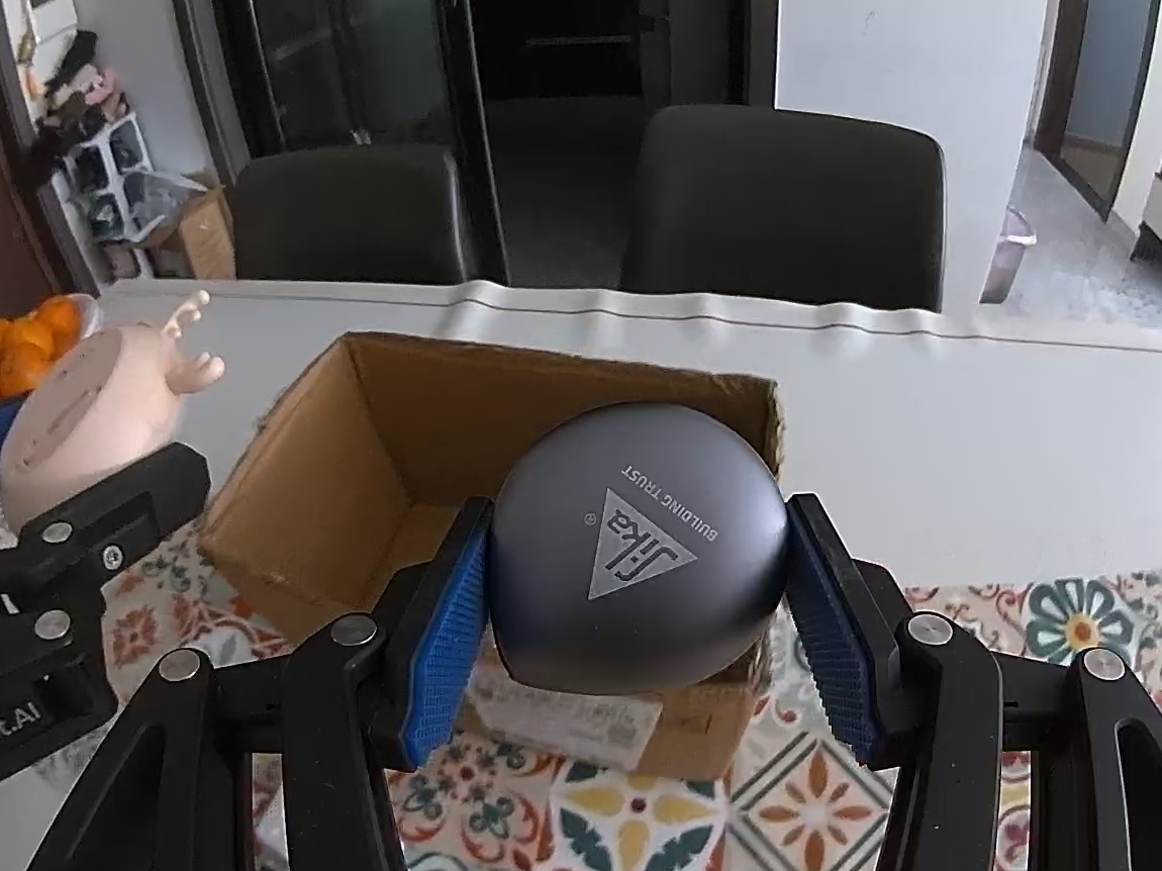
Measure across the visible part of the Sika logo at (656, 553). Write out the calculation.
Physical size ≈ 1.6 cm
Endpoints: (597, 544), (694, 559)
Size in pixels = √((694 − 597)² + (559 − 544)²) = 98 px
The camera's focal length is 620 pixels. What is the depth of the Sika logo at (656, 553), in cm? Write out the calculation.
Depth = focal length × physical size ÷ size in pixels = 620 × 1.6 ÷ 98 = 10.1 cm
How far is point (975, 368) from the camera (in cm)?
50.0
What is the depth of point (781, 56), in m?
1.182
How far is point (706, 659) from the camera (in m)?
0.097
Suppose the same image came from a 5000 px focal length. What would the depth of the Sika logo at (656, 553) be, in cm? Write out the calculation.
Depth = focal length × physical size ÷ size in pixels = 5000 × 1.6 ÷ 98 = 81.6 cm
